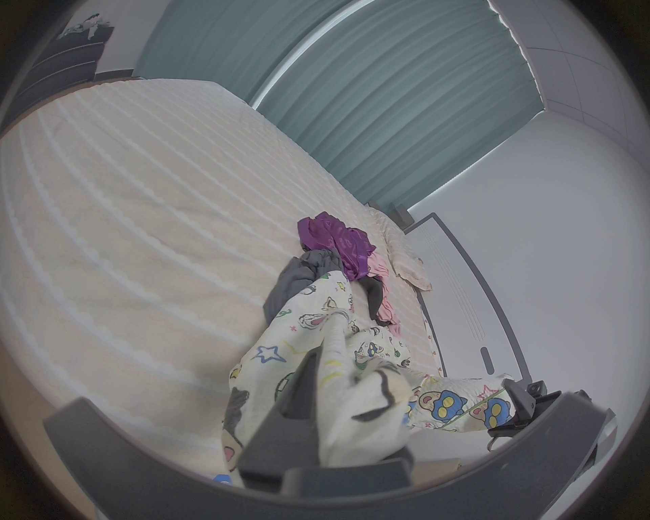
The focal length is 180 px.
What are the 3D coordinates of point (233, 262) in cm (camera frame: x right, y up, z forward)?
(-16.5, -0.5, 30.0)

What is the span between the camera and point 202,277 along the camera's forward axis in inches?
9.54

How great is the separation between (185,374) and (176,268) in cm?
15.1

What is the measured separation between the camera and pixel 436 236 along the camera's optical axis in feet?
4.17

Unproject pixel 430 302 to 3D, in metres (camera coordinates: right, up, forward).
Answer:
(0.718, -0.291, 1.050)

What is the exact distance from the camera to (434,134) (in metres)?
1.20

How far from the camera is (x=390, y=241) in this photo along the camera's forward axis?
1.11 meters

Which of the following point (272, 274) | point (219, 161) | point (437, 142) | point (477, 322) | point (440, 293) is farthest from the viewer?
point (437, 142)

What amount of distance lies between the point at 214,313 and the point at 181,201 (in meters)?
0.22

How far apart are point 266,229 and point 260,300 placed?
185 millimetres

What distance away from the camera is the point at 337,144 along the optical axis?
4.420 ft

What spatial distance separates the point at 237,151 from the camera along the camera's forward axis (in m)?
0.49

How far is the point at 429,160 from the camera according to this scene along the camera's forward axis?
1377mm

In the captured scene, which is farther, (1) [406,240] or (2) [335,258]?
(1) [406,240]

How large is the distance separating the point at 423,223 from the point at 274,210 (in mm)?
1432

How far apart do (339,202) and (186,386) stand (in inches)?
37.90

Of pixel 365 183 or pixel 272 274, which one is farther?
pixel 365 183

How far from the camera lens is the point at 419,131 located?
47.22 inches

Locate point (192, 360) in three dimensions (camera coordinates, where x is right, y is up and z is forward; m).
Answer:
(-0.169, -0.130, 0.174)

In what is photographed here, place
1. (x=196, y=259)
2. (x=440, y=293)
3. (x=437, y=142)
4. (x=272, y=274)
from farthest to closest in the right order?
(x=437, y=142) → (x=440, y=293) → (x=272, y=274) → (x=196, y=259)

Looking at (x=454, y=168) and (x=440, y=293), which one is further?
(x=454, y=168)

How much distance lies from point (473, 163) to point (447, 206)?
0.64 m

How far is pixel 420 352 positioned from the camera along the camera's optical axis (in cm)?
69.9
